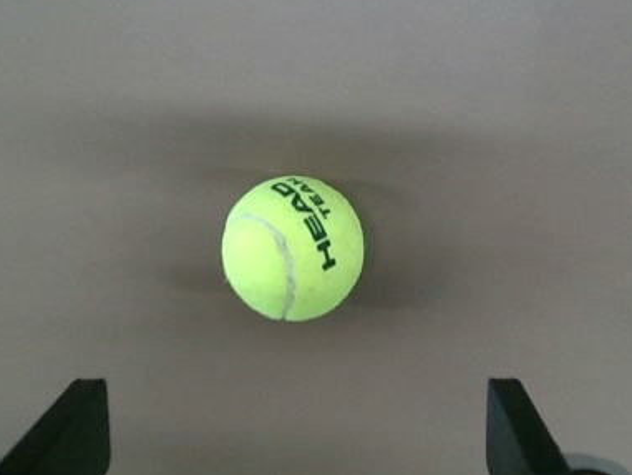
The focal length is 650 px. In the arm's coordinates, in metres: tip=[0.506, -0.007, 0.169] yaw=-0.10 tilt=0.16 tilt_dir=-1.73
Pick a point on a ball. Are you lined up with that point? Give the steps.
Ball: at (292, 246)
Going straight down, the gripper lands at: (318, 221)
Offset right in the picture ≈ -0.011 m
Offset up in the picture ≈ -0.009 m
Picture right, in the arm's axes = (cos(yaw), sin(yaw)) = (cos(-0.10), sin(-0.10)) = (0.995, -0.100)
Picture up, in the arm's axes = (-sin(yaw), cos(yaw)) = (0.100, 0.995)
Move = offset right × picture right + offset up × picture up = -0.011 × (0.995, -0.100) + (-0.009) × (0.100, 0.995) = (-0.012, -0.008) m
Target = tip + move = (0.506, -0.007) + (-0.012, -0.008) = (0.494, -0.015) m
Distance to move = √((-0.012)² + (-0.008)²) = 0.014 m
Lined up (within 0.02 m)? 0.014 < 0.02, so yes
